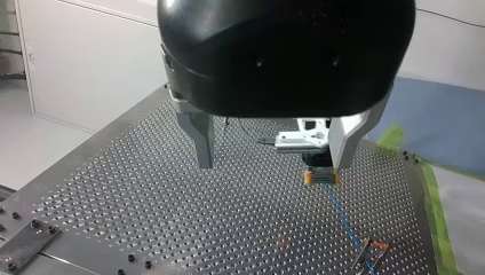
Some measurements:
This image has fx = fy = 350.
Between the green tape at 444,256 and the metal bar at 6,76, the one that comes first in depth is the green tape.
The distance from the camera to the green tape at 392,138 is 106 centimetres.
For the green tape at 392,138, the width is 7 centimetres.
